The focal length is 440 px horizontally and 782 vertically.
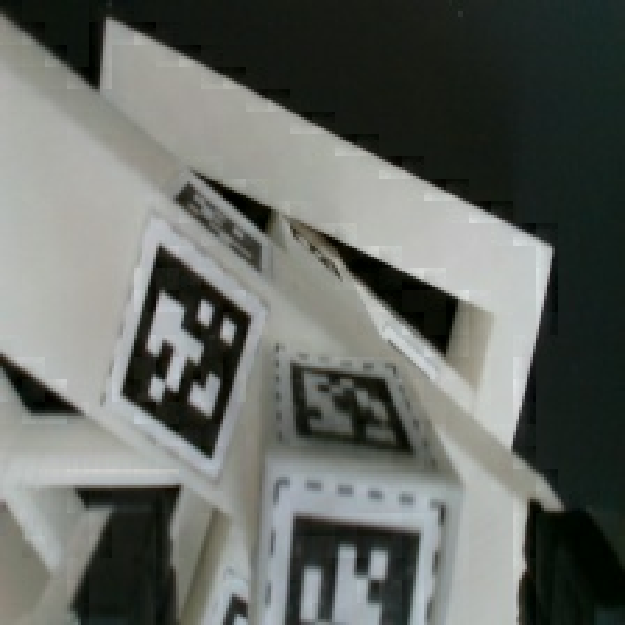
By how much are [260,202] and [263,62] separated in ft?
0.129

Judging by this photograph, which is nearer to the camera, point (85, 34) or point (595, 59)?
point (85, 34)

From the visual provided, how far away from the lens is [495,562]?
0.103 meters

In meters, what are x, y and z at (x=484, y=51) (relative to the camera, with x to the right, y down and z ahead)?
(0.070, -0.060, 0.184)

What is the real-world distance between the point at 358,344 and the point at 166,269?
0.134 feet

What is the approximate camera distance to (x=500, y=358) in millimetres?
172

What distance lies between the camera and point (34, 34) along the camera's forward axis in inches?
6.41

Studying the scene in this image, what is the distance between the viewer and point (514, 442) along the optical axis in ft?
0.700

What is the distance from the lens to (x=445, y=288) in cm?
16.7

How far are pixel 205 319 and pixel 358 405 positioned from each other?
0.032 metres

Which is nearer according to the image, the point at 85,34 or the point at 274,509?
the point at 274,509

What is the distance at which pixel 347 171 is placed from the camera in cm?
15.5

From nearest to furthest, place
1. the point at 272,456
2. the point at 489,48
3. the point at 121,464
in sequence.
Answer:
1. the point at 272,456
2. the point at 121,464
3. the point at 489,48

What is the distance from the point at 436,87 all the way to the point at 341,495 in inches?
5.75

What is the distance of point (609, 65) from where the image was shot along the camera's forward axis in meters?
0.192

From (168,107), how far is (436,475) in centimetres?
11.7

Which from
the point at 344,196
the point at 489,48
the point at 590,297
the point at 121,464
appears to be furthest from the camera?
the point at 590,297

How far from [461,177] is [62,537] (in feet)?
0.532

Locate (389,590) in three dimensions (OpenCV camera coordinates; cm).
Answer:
(1.1, 2.4, 6.6)

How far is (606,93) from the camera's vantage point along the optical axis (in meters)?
0.194

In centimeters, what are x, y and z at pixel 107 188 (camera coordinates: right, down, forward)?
(-3.8, -1.2, 8.0)

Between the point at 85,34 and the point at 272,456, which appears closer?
the point at 272,456

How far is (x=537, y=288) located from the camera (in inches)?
6.71
